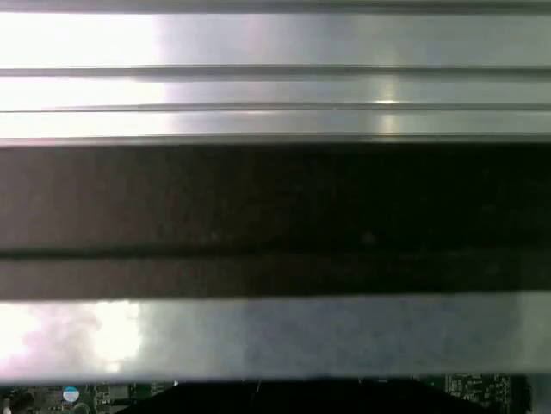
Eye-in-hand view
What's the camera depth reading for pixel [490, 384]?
About 17.9 cm
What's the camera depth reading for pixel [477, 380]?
About 17.8 cm
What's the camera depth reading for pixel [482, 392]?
About 17.9 cm
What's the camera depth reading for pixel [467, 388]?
About 17.8 cm
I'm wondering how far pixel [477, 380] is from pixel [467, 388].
About 0.7 cm
